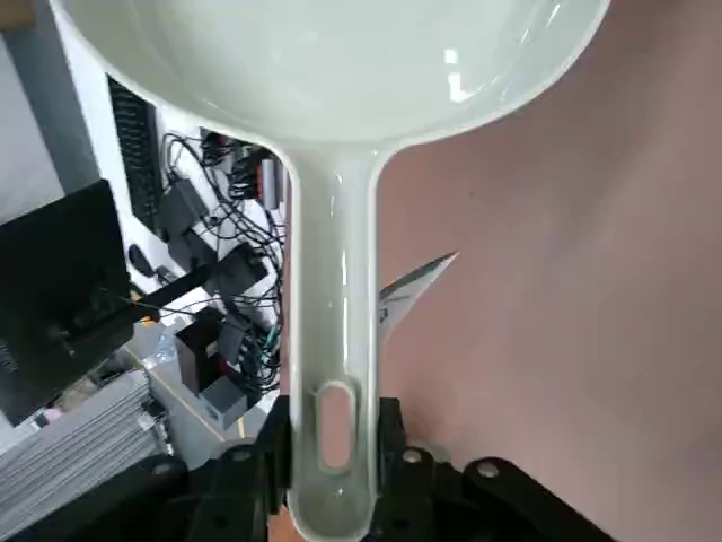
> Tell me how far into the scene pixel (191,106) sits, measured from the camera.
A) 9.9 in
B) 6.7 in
B
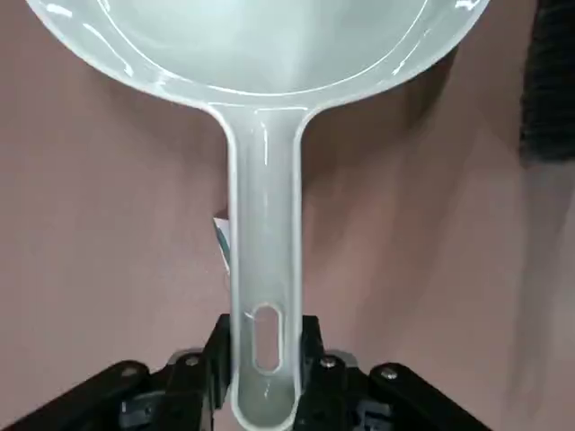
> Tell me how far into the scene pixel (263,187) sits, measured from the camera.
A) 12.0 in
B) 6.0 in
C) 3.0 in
B
